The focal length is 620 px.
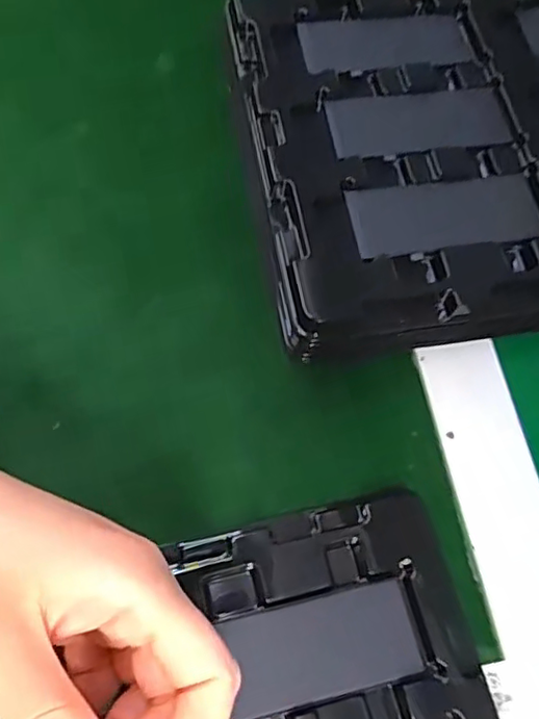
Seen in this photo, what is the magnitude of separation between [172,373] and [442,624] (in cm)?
16.7

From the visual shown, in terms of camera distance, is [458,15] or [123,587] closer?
[123,587]

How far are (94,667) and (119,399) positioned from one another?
124mm

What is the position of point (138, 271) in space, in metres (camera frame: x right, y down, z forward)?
(-0.069, -0.047, 0.329)

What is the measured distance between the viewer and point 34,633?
0.17 metres

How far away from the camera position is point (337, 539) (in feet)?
0.88

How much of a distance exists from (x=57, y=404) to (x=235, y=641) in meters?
0.14

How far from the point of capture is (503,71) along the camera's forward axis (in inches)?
13.30

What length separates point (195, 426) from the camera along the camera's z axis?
29.6 cm

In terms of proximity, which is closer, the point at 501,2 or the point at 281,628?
the point at 281,628

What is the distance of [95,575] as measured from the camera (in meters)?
0.18

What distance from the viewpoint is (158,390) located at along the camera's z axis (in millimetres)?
305

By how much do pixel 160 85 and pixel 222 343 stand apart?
0.561 feet

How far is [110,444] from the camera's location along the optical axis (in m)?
0.29

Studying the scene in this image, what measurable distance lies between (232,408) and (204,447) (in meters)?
0.02

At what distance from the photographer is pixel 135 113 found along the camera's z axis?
1.211 ft

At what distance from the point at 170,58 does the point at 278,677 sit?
0.34 metres

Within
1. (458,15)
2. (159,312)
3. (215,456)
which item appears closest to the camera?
(215,456)

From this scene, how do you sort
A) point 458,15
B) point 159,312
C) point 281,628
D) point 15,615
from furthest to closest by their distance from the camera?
point 458,15 → point 159,312 → point 281,628 → point 15,615

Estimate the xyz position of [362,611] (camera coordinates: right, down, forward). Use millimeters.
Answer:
(39, 105, 261)

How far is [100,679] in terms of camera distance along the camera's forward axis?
0.22 metres

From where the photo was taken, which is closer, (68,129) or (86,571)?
(86,571)

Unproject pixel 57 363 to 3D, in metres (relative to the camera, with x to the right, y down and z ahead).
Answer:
(-0.105, 0.002, 0.306)
